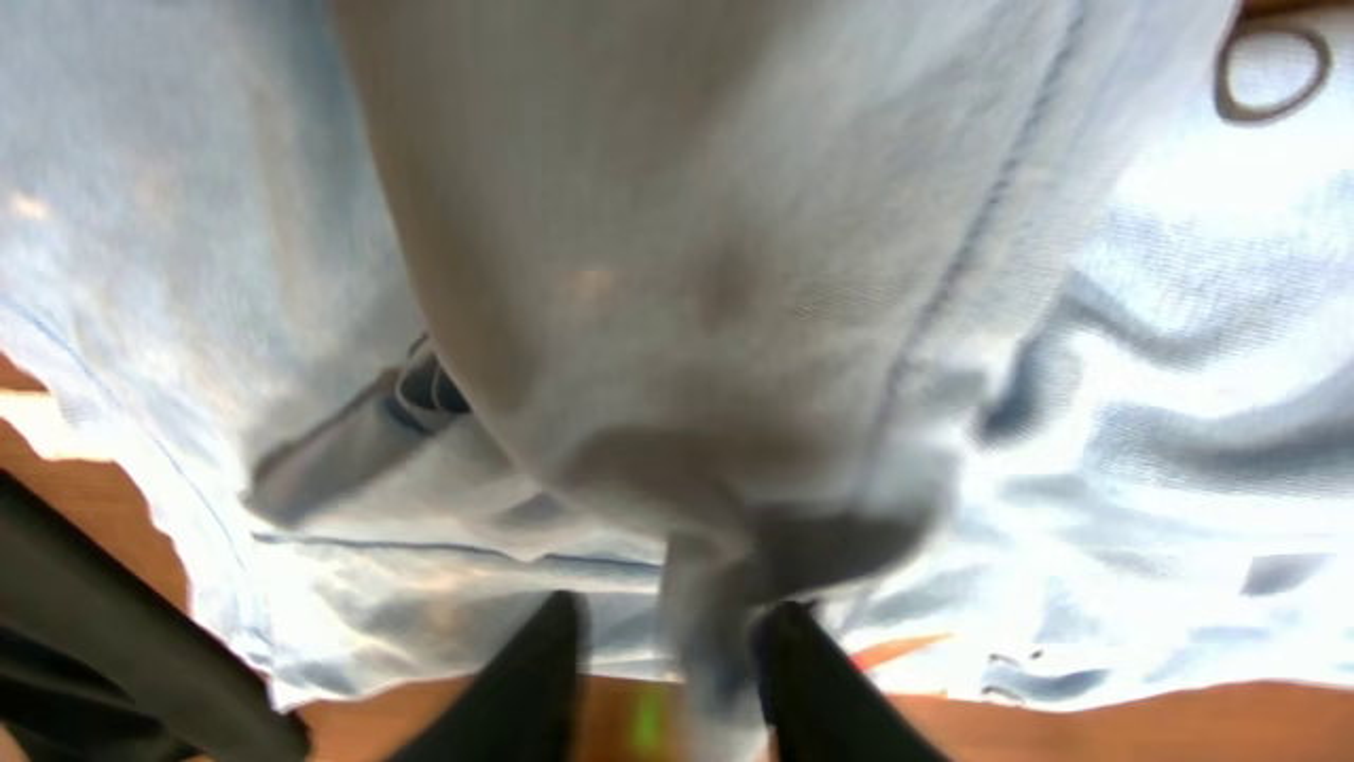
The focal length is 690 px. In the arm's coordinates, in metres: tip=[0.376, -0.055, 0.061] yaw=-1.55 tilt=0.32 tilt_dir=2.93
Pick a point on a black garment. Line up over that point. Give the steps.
Black garment: pixel (123, 688)
Spot straight below the gripper: (702, 320)
Error right in the picture: about -0.253 m
Error up in the picture: about -0.222 m
Picture right, in the arm's axes = (cos(yaw), sin(yaw)) = (cos(-1.55), sin(-1.55)) = (0.021, -1.000)
Picture up, in the arm's axes = (-sin(yaw), cos(yaw)) = (1.000, 0.021)
Move = error right * picture right + error up * picture up = -0.253 * (0.021, -1.000) + (-0.222) * (1.000, 0.021) = (-0.227, 0.248) m
Goal = tip + move = (0.376, -0.055) + (-0.227, 0.248) = (0.149, 0.193) m
Length of the move = sqrt((-0.227)^2 + 0.248^2) = 0.336 m
Lined up to begin with (within 0.02 m)? 0.336 >= 0.02, so no
